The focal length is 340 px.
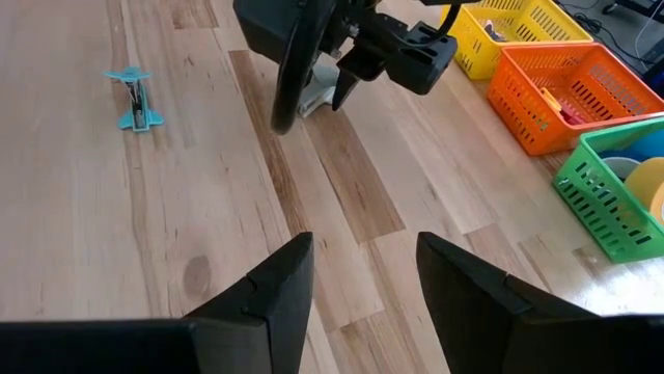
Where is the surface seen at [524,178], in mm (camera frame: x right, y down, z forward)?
(179, -8, 323)

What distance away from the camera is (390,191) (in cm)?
28.1

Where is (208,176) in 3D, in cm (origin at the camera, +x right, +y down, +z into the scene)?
(-10.0, -0.8, 25.4)

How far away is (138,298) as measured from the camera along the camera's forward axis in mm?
199

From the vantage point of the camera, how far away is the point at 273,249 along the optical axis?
0.233m

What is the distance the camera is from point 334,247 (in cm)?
24.3

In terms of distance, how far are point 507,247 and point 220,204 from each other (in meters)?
0.230

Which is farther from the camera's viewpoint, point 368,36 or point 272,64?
point 272,64

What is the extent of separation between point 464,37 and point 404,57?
0.216 m

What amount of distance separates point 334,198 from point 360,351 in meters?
0.111

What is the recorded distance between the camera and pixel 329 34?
7.70 inches

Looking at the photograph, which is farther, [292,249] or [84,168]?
[84,168]

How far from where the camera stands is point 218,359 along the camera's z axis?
0.130ft

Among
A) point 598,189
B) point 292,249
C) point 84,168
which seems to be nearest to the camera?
point 292,249

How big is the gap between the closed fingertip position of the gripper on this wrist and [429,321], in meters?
0.148

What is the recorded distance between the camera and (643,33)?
8.891ft

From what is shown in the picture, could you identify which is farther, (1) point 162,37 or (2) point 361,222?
(1) point 162,37

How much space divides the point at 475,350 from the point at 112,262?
0.719 ft

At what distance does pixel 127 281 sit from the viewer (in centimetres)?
20.3

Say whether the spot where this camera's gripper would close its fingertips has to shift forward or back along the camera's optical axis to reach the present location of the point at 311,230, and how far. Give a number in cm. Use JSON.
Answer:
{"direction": "forward", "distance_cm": 13.8}

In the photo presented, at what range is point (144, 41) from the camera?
12.60 inches

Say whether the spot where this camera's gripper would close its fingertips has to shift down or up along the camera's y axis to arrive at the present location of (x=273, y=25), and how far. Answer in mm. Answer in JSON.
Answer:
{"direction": "up", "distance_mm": 106}

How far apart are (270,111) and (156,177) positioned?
110 millimetres

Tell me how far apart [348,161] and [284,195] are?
65 millimetres

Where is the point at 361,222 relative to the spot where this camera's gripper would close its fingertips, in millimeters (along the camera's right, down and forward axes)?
(6, 9, 150)

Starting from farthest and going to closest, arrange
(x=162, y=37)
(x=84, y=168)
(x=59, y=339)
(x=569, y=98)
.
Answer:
(x=569, y=98) > (x=162, y=37) > (x=84, y=168) > (x=59, y=339)

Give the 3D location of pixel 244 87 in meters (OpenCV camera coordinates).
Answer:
(-0.089, -0.092, 0.312)
